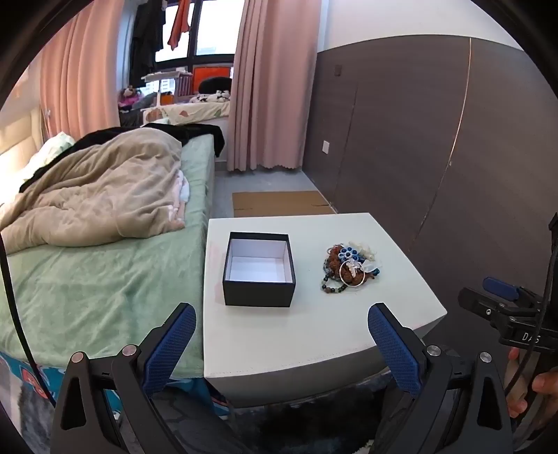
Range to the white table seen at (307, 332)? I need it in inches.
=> ~11.7 inches.
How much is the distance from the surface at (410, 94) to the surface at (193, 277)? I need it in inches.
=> ~41.3 inches.
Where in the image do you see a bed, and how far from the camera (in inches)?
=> (105, 249), 14.5 inches
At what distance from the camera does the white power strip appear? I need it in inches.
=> White power strip not visible.
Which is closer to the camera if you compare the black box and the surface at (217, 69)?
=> The black box.
